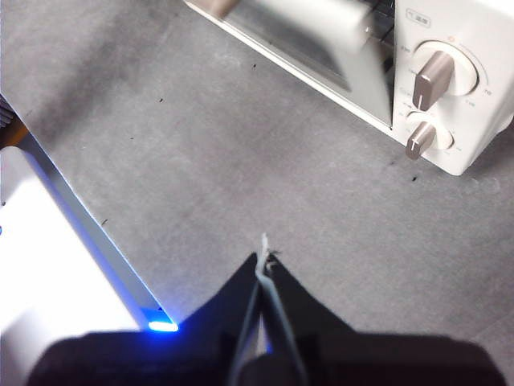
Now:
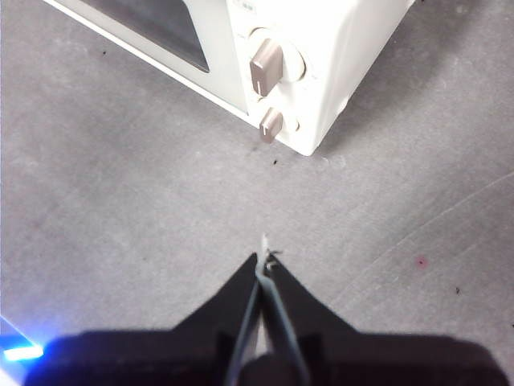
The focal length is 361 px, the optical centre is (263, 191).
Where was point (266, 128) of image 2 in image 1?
[416, 143]
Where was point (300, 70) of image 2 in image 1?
[471, 84]
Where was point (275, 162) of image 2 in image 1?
[414, 179]
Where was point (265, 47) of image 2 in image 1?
[435, 60]
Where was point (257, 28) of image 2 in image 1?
[426, 41]
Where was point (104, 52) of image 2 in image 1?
[254, 65]
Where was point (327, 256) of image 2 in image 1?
[468, 289]
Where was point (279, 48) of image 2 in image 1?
[450, 61]
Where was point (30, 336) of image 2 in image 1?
[169, 312]
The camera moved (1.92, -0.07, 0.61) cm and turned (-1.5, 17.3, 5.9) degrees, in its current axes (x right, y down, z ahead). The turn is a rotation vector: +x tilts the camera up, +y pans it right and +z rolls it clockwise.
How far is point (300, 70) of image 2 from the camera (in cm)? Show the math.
Match in image 1: (471, 84)
Lens distortion: small
Corrected for the turn = (471, 84) rotated by (1.5, -17.3, -5.9) degrees = (334, 72)
Shift in x = 334 - 300 = 34 px
Pixels from centre = 334 - 263 = 71 px
Depth = (focal length * move right - pixels from centre * move ahead) / shift = (361 * 1.92 - 71 * 0.61) / 34 = (693.12 - 43.31) / 34 = 649.81 / 34 = 19.1 cm
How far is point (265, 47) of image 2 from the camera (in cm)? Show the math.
Match in image 1: (435, 60)
Lens distortion: small
Corrected for the turn = (435, 60) rotated by (1.5, -17.3, -5.9) degrees = (303, 50)
Shift in x = 303 - 265 = 38 px
Pixels from centre = 303 - 263 = 40 px
Depth = (focal length * move right - pixels from centre * move ahead) / shift = (361 * 1.92 - 40 * 0.61) / 38 = (693.12 - 24.4) / 38 = 668.72 / 38 = 17.6 cm
